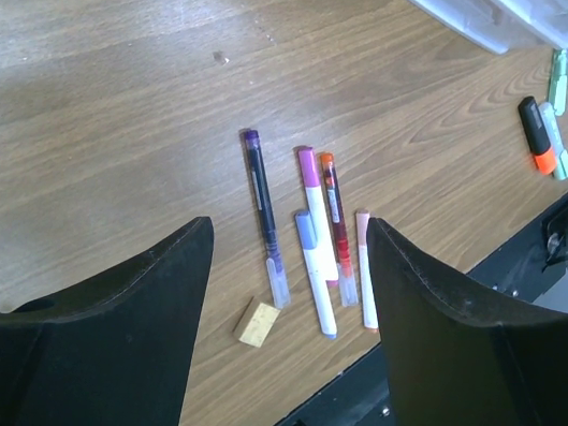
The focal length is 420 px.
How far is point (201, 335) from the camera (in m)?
0.31
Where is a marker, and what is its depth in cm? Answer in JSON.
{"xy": [302, 217], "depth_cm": 33.2}
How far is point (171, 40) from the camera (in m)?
0.26
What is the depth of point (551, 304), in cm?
62.4
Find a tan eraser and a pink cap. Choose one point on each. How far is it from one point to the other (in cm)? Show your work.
Tan eraser: pixel (259, 318), depth ≈ 31.9 cm
Pink cap: pixel (307, 160), depth ≈ 32.5 cm
Difference across the image ≈ 12.6 cm
Depth difference = 32.5 − 31.9 = 0.6 cm
Total distance = √(difference across the image² + depth difference²) = √(12.6² + 0.6²) = 12.6 cm
